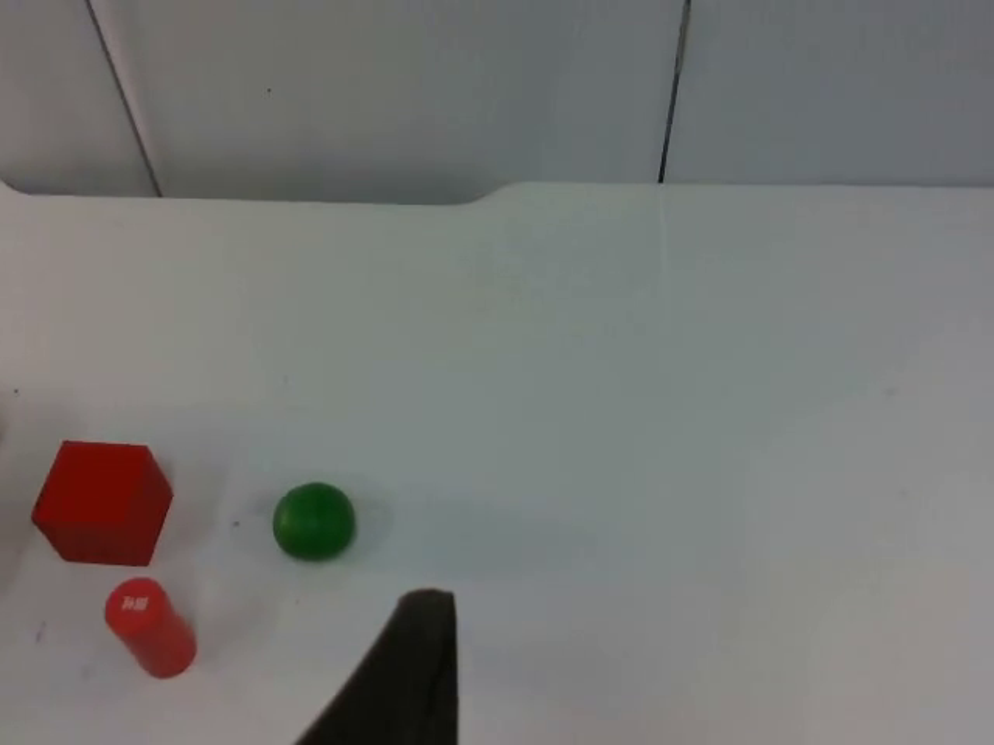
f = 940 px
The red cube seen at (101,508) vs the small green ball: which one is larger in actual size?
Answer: red cube
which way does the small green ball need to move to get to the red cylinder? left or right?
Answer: left
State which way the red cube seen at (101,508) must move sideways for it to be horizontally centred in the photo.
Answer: right
